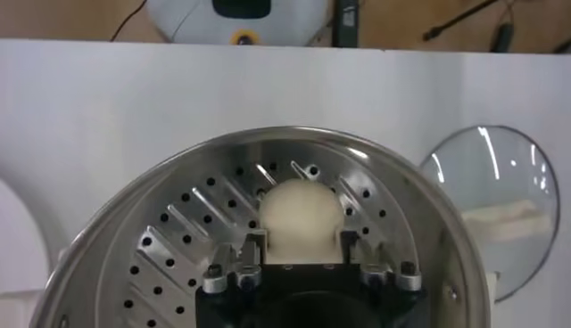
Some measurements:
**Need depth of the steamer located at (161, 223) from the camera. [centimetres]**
23

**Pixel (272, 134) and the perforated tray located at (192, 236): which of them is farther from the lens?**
perforated tray located at (192, 236)

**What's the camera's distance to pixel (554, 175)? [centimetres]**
50

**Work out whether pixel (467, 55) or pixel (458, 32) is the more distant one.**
pixel (458, 32)

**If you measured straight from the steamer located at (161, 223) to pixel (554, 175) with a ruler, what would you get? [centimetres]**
61

